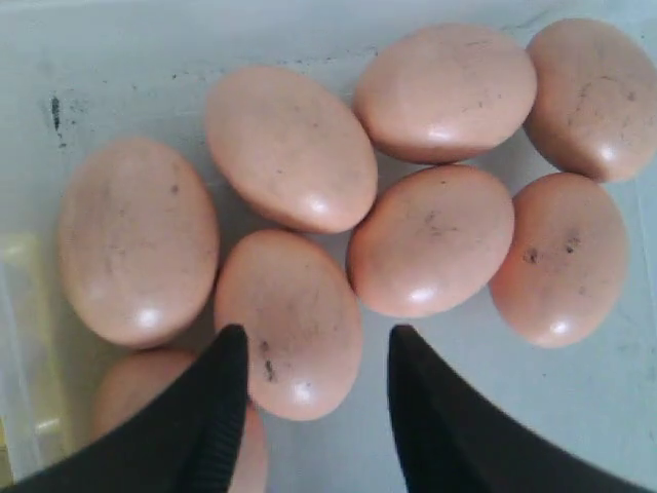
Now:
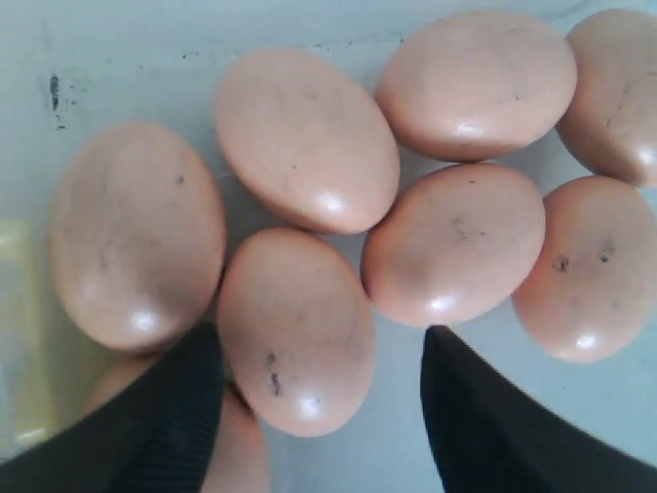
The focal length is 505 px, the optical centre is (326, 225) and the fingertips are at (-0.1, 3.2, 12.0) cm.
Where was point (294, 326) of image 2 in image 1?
[285, 318]
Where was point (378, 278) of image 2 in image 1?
[362, 274]
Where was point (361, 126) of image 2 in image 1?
[339, 135]
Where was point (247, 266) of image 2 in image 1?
[241, 265]
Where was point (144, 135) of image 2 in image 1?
[140, 149]
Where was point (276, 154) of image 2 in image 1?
[263, 162]
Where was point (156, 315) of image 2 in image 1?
[158, 312]
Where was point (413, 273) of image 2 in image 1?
[393, 268]
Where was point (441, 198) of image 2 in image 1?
[417, 198]
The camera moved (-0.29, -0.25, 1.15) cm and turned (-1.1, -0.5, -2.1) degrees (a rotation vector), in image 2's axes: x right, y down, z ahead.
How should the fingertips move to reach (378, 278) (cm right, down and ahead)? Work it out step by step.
In image 1: (362, 274)
Lens distortion: small
Without the rotation = (362, 274) rotated by (1.1, 0.5, 2.1) degrees = (365, 266)
Shift in x = 365 - 378 = -13 px
Pixels from centre = 365 - 326 = 39 px
Depth = (focal length · move right - pixels from centre · move ahead) / shift = (505 · (-0.29) - 39 · 1.15) / (-13) = (-146.45 - 44.85) / (-13) = -191.3 / (-13) = 14.7 cm
Right of the camera = (x - centre x) · depth / focal length = (378 - 326) · 14.7 / 505 = 1.5 cm
Down from the camera = (y - centre y) · depth / focal length = (278 - 225) · 14.7 / 505 = 1.5 cm
From the fingertips = (right, down, depth) - fingertips = (1.5, 1.5, 14.7) - (-0.1, 3.2, 12.0) = (1.6, -1.7, 2.7) cm
If I closed now, would that point be between the fingertips? no
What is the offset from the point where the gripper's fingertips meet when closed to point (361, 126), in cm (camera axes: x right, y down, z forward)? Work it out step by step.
In image 1: (339, 135)
Lens distortion: small
Without the rotation = (339, 135) rotated by (1.1, 0.5, 2.1) degrees = (347, 126)
Shift in x = 347 - 361 = -14 px
Pixels from centre = 347 - 326 = 21 px
Depth = (focal length · move right - pixels from centre · move ahead) / shift = (505 · (-0.29) - 21 · 1.15) / (-14) = (-146.45 - 24.15) / (-14) = -170.6 / (-14) = 12.2 cm
Right of the camera = (x - centre x) · depth / focal length = (361 - 326) · 12.2 / 505 = 0.8 cm
Down from the camera = (y - centre y) · depth / focal length = (126 - 225) · 12.2 / 505 = -2.4 cm
From the fingertips = (right, down, depth) - fingertips = (0.8, -2.4, 12.2) - (-0.1, 3.2, 12.0) = (0.9, -5.6, 0.2) cm
If I closed now, would that point be between the fingertips? no
